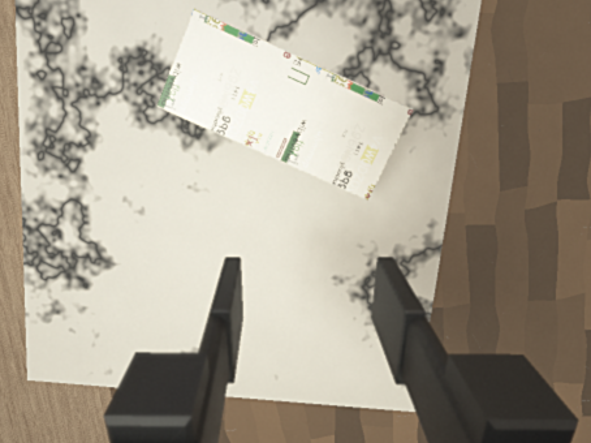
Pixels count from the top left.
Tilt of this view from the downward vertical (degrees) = 14
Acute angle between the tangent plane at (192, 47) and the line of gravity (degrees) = 90
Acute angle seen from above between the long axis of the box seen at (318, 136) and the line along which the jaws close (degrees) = 24
